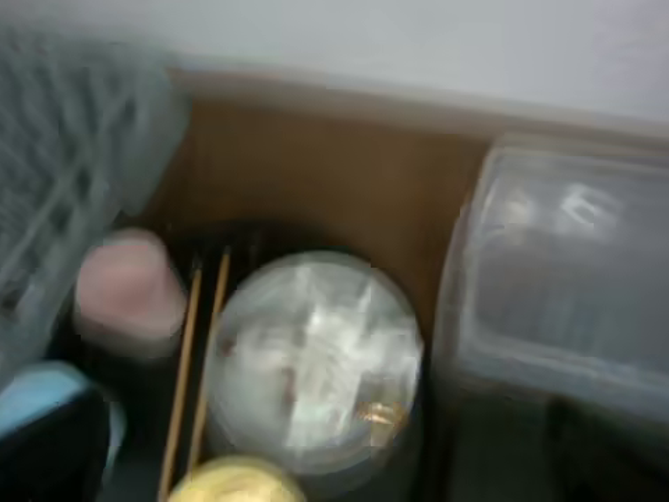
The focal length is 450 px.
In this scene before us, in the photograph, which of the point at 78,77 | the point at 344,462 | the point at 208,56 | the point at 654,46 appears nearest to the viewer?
the point at 344,462

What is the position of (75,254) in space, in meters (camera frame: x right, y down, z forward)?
(-0.249, 0.003, 0.426)

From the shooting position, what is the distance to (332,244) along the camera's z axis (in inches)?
18.54

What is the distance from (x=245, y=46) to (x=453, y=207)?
327mm

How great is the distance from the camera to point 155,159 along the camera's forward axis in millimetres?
514

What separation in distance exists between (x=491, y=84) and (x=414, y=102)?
9.3 cm

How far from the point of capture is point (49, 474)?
7.4 cm

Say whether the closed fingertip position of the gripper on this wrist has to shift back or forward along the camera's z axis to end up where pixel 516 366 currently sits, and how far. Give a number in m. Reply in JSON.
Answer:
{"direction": "forward", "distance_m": 0.245}

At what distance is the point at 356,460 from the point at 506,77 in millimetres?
426

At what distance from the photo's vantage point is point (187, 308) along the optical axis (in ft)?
1.457

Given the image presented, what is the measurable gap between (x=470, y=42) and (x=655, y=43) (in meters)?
0.169

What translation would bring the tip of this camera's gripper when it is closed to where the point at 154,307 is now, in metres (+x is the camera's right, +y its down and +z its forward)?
(-0.151, 0.013, 0.285)

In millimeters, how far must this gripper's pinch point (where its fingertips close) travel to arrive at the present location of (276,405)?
322

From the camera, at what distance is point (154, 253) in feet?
1.259

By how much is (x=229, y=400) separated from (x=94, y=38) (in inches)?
21.40

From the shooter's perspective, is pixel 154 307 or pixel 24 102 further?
pixel 24 102

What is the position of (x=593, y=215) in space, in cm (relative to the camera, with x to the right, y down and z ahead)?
(24.2, -3.3, 42.7)

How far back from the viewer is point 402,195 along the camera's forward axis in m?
0.505

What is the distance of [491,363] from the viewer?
35.6cm

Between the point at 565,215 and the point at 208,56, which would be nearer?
the point at 565,215

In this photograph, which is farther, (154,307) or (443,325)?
(443,325)

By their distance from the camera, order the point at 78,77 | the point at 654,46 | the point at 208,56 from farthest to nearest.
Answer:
the point at 208,56, the point at 78,77, the point at 654,46

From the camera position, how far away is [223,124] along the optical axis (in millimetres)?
573

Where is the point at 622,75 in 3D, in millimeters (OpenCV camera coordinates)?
(295, -180, 468)

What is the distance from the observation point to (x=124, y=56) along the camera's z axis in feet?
1.681

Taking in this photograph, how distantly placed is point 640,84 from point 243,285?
457 millimetres

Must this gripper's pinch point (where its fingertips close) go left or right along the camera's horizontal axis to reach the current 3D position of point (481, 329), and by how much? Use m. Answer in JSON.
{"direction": "right", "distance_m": 0.105}
